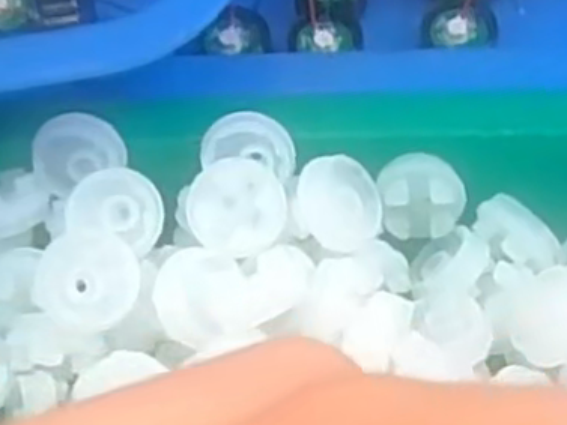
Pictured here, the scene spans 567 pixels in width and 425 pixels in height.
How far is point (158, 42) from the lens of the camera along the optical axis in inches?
8.59

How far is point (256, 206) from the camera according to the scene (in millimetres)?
222

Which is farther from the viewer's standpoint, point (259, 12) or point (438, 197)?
point (259, 12)

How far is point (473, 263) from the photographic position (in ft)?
0.763

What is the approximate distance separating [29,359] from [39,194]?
39 mm

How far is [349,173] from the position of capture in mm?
227

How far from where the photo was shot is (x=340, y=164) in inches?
8.90

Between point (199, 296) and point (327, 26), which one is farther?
point (327, 26)

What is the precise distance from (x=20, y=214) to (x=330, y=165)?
0.072 meters

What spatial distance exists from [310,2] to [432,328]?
112mm

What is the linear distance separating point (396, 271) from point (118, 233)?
0.063 metres

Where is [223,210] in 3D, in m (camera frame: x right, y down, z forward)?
(-0.013, 0.000, 0.224)

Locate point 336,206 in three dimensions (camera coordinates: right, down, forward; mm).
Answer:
(12, -1, 223)

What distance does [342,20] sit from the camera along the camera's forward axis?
285mm

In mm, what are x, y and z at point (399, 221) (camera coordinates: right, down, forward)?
(27, 2, 241)

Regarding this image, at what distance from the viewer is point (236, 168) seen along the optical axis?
221 millimetres

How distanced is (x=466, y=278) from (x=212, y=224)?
5.8 cm

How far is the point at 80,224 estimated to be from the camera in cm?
22.2

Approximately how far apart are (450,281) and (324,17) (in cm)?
9.3

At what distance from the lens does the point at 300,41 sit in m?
0.281
